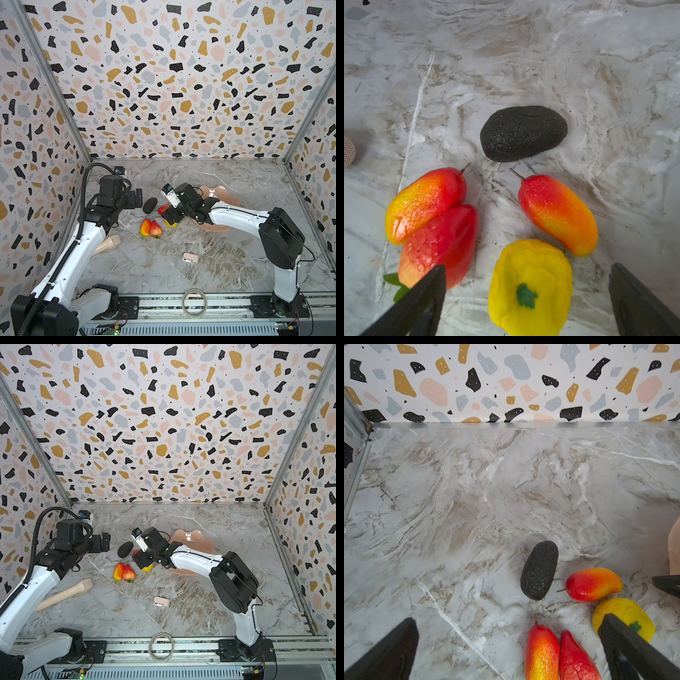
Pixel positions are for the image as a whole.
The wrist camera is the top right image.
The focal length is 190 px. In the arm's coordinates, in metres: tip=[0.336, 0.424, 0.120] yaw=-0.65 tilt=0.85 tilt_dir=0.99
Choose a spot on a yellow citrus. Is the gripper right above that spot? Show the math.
Yellow citrus: pixel (529, 286)
Where the gripper would land: (531, 265)
Offset right in the image ≈ 0.000 m
Offset up in the image ≈ -0.011 m
Image right, in the arm's axes = (cos(yaw), sin(yaw)) = (cos(-0.65), sin(-0.65)) = (0.796, -0.605)
Image up, in the arm's axes = (-sin(yaw), cos(yaw)) = (0.605, 0.796)
Move = offset right * image right + offset up * image up = 0.000 * (0.796, -0.605) + (-0.011) * (0.605, 0.796) = (-0.007, -0.009) m
Goal = tip + move = (0.336, 0.424) + (-0.007, -0.009) = (0.329, 0.415) m
Length of the move = sqrt((-0.007)^2 + (-0.009)^2) = 0.011 m
Lined up (within 0.02 m)? 0.011 < 0.02, so yes
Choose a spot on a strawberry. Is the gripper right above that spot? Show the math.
Strawberry: pixel (441, 244)
Where the gripper would land: (531, 265)
Offset right in the image ≈ -0.072 m
Offset up in the image ≈ 0.013 m
Image right, in the arm's axes = (cos(yaw), sin(yaw)) = (cos(-0.65), sin(-0.65)) = (0.796, -0.605)
Image up, in the arm's axes = (-sin(yaw), cos(yaw)) = (0.605, 0.796)
Move = offset right * image right + offset up * image up = -0.072 * (0.796, -0.605) + 0.013 * (0.605, 0.796) = (-0.049, 0.054) m
Goal = tip + move = (0.336, 0.424) + (-0.049, 0.054) = (0.287, 0.478) m
Length of the move = sqrt((-0.049)^2 + 0.054^2) = 0.073 m
Lined up (within 0.02 m)? 0.073 >= 0.02, so no
